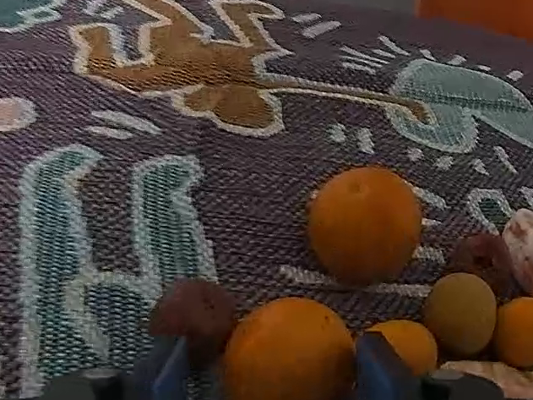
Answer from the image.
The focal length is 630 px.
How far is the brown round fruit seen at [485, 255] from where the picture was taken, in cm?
22.3
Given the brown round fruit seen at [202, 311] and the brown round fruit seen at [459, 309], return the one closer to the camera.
brown round fruit seen at [202, 311]
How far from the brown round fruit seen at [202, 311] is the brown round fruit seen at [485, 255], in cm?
11.0
